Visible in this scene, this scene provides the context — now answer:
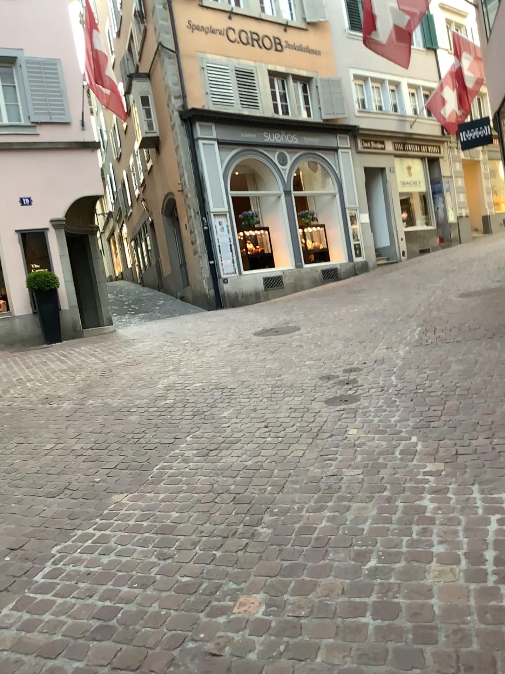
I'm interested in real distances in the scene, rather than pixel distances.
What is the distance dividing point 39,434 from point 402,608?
361 centimetres

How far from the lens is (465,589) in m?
1.93

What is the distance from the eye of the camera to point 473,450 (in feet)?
10.1

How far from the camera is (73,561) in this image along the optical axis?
2639 millimetres

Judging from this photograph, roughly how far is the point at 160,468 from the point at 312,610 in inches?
71.5

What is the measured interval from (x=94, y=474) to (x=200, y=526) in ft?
3.87

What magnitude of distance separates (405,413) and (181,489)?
165 cm

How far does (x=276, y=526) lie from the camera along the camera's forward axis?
2.65 metres

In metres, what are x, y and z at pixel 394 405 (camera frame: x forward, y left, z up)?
(4.11, -1.05, -0.56)

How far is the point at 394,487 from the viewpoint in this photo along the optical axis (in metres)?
2.81

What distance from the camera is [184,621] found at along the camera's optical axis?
208 cm

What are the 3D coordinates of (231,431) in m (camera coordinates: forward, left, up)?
(4.15, 0.15, -0.76)

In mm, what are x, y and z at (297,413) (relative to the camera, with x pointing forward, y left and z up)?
(4344, -357, -650)

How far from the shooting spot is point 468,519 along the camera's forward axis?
7.82ft

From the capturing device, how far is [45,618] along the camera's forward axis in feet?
7.32

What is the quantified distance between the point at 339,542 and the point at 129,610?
90cm

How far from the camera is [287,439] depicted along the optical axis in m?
3.81
